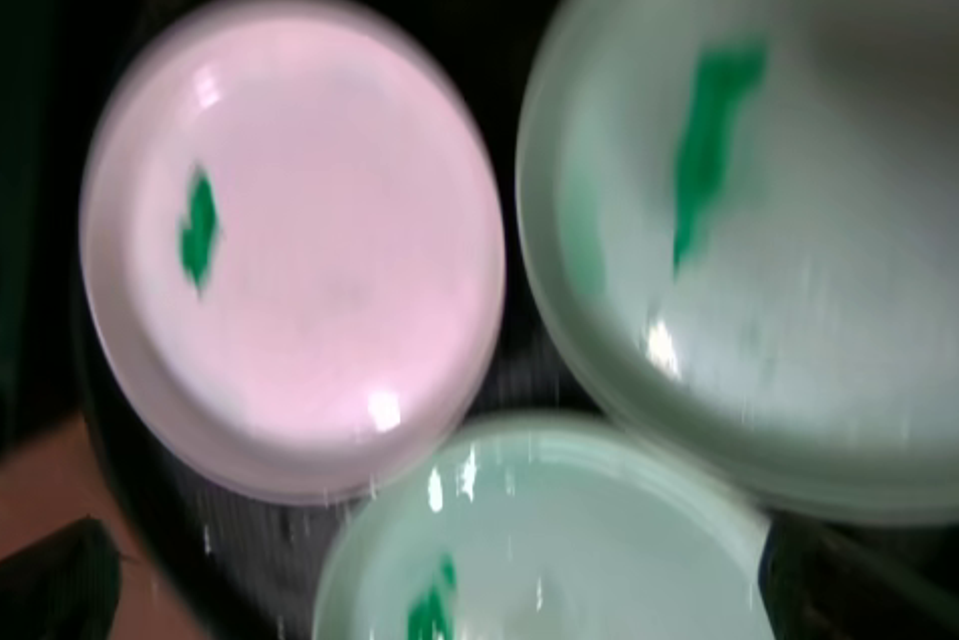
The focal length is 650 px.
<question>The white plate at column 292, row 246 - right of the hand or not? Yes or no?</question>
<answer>no</answer>
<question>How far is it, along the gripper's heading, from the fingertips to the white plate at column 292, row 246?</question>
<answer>approximately 18.2 centimetres</answer>
